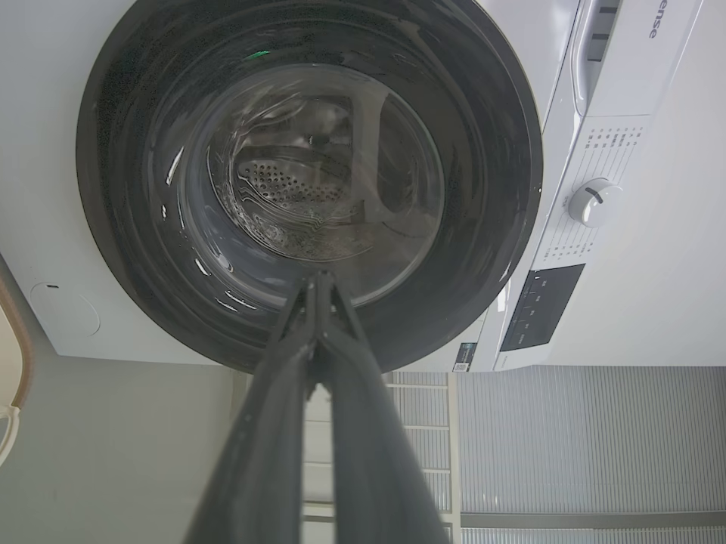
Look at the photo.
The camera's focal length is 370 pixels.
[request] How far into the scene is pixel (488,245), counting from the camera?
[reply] About 0.433 meters.
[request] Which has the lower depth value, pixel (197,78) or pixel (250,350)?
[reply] Looks like pixel (197,78).
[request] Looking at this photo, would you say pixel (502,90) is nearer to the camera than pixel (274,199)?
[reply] yes
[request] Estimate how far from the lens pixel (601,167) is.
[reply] I'd estimate 0.456 meters.
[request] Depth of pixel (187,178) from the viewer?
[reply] Approximately 0.427 meters.
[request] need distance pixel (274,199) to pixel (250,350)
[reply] About 0.211 meters apart.
